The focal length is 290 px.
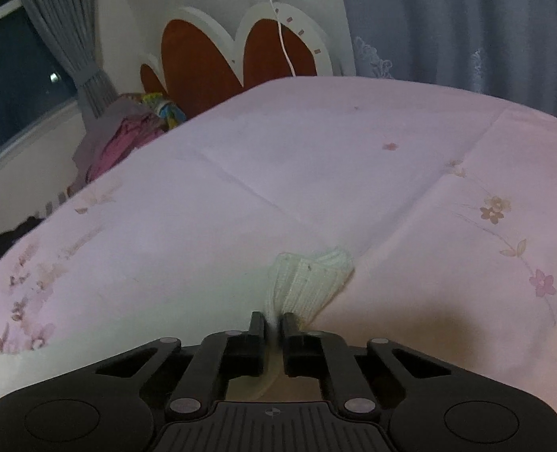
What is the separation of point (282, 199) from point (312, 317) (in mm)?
136

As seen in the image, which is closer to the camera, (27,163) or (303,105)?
(303,105)

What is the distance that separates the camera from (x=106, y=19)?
128.2 centimetres

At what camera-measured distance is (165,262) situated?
0.24 metres

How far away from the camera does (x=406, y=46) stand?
47.4cm

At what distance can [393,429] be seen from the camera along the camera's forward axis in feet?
0.15

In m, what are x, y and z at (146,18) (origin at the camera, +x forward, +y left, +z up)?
(1.258, 0.729, 1.198)

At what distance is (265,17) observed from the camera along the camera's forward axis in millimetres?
694

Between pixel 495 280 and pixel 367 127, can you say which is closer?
pixel 495 280

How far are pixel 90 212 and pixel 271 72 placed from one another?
2.234 feet

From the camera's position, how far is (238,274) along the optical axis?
208 millimetres

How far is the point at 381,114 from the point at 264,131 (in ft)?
0.53

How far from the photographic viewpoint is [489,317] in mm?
131

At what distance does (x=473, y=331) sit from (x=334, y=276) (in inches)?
3.45

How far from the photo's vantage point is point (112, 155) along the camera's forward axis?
42.81 inches

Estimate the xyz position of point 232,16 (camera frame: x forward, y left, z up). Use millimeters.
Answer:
(835, 152, 728)

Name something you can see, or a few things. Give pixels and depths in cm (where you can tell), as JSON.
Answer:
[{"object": "curtain", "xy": [472, 25]}, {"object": "white sweater", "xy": [312, 279], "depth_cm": 15.8}, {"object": "bedspread", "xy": [232, 171], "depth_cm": 33.3}]
